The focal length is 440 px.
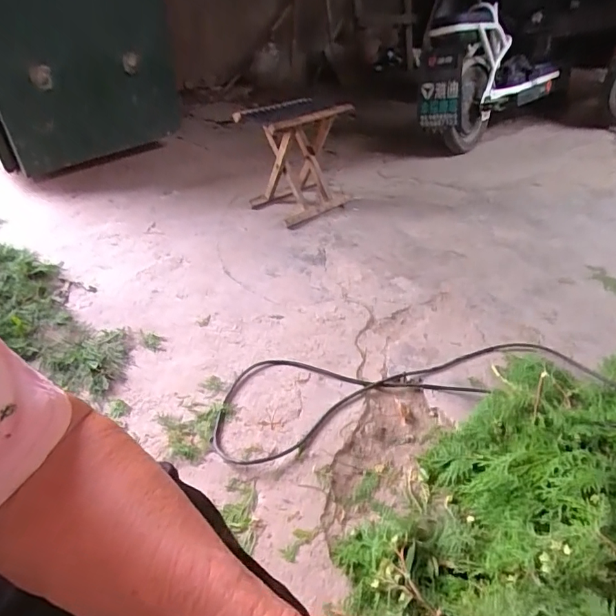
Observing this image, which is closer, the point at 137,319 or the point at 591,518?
the point at 591,518

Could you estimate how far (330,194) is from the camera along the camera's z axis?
1.633 meters

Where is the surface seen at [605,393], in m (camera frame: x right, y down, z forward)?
(0.607, 0.174, 0.903)

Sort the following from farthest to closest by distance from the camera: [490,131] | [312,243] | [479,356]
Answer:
1. [490,131]
2. [312,243]
3. [479,356]

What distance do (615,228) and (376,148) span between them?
104.3 cm

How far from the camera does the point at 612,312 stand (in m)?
1.125

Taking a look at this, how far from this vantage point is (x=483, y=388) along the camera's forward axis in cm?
94.9

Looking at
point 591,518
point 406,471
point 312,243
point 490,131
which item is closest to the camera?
point 591,518

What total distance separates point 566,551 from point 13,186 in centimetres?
192.8

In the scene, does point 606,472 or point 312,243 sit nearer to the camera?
point 606,472

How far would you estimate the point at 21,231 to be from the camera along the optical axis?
1454mm

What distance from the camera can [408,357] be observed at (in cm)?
105.6

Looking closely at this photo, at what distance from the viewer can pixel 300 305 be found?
3.872 feet

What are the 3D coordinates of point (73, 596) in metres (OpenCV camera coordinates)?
(-0.124, 0.153, 0.235)

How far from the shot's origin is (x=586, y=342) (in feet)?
3.437

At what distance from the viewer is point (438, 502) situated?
0.769m

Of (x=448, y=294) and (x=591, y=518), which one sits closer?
(x=591, y=518)

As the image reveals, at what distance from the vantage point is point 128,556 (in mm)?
219

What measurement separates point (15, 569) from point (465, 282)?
1147 millimetres

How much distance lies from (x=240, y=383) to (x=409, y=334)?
0.431m

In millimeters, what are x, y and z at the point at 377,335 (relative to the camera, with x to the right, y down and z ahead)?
(173, 68, 1106)

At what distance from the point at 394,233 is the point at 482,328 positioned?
1.557 feet

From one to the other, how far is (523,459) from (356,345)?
46.6cm
